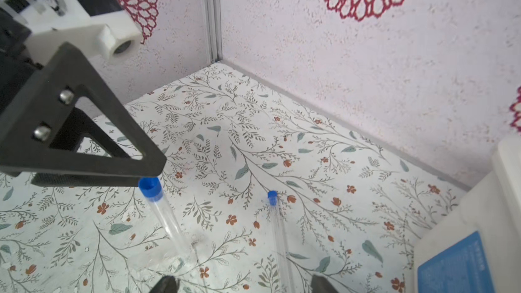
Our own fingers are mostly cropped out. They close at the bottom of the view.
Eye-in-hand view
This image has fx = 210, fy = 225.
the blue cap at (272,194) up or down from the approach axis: down
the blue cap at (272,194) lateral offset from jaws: 0.050 m to the right
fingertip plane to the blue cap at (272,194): 0.225 m
